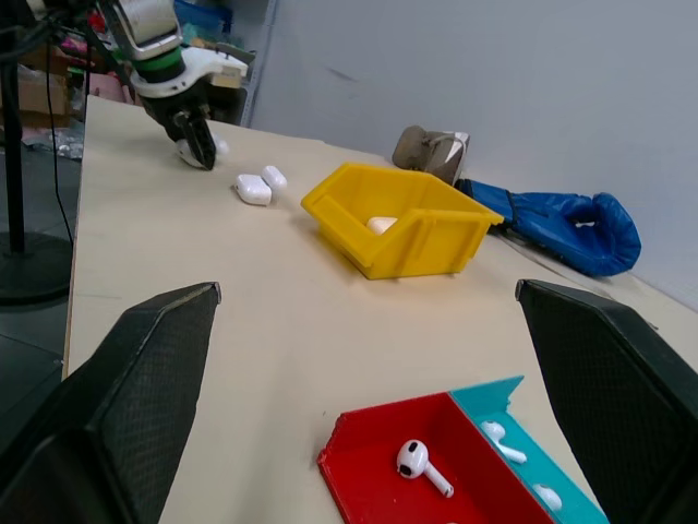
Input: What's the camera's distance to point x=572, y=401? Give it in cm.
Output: Looks like 7.9 centimeters.
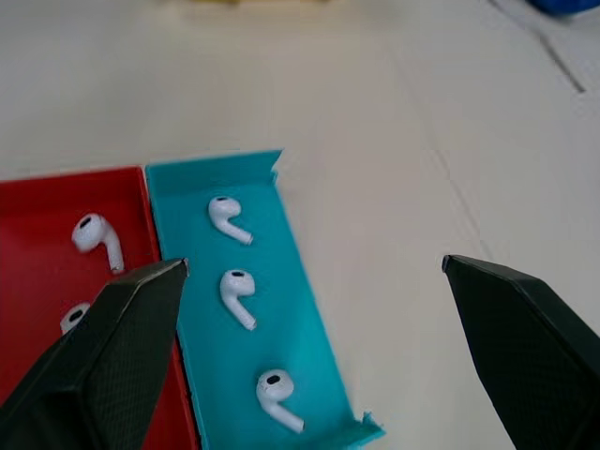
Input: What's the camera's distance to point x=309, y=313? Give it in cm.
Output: Looks like 22.4 centimeters.
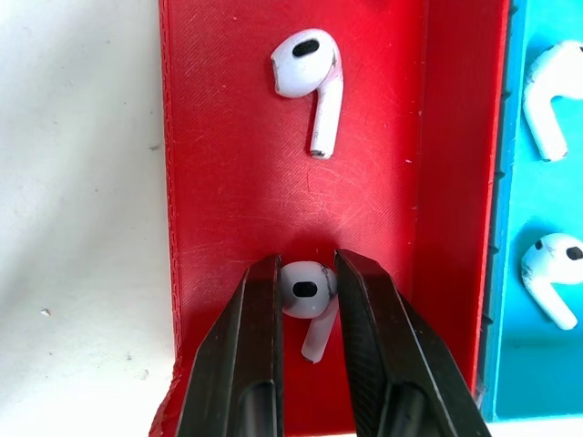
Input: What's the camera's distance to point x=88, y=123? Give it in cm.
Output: Looks like 10.2 centimeters.
